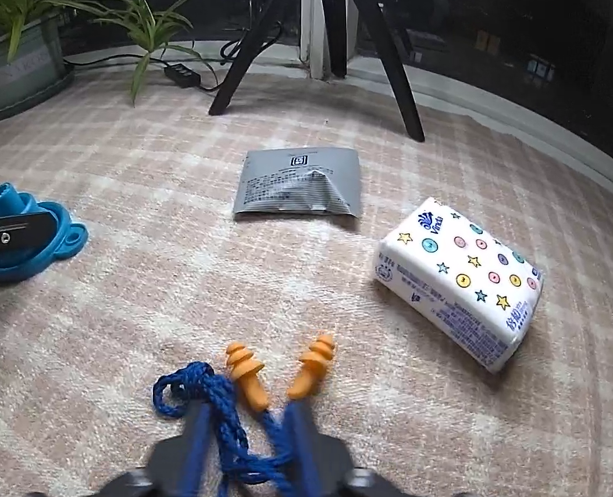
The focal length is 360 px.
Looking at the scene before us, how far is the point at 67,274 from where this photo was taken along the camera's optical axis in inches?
6.13

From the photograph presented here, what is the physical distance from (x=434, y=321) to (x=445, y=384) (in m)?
0.028

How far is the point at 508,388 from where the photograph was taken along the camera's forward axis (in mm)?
135

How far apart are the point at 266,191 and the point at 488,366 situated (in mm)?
139

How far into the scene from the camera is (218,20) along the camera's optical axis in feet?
1.261

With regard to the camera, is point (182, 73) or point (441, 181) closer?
point (441, 181)

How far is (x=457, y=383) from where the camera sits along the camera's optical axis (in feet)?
0.444

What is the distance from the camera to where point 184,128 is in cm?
26.7

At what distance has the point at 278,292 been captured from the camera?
0.522ft

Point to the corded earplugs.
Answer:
[247, 378]

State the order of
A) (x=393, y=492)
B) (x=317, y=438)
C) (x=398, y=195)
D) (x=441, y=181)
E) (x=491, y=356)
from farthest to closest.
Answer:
(x=441, y=181)
(x=398, y=195)
(x=491, y=356)
(x=317, y=438)
(x=393, y=492)

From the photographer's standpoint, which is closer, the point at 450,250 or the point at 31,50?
the point at 450,250

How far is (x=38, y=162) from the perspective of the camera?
9.32 inches

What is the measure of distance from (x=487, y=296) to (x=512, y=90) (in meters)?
0.357

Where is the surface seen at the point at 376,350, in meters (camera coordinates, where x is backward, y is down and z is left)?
(-0.143, 0.041, -0.029)

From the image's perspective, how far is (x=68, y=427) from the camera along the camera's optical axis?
103mm

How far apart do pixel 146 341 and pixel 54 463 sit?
6.5cm

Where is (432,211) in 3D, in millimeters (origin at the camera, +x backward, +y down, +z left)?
(-165, -19, -61)
